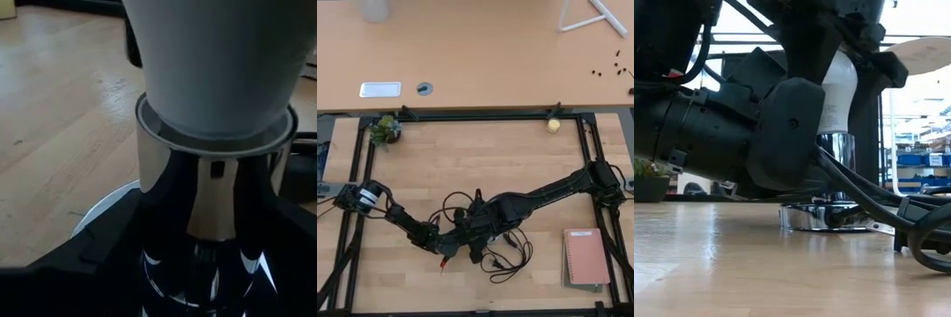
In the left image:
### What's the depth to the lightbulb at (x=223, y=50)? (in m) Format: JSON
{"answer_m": 0.06}

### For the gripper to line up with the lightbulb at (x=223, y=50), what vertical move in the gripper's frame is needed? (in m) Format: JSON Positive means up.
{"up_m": 0.05}

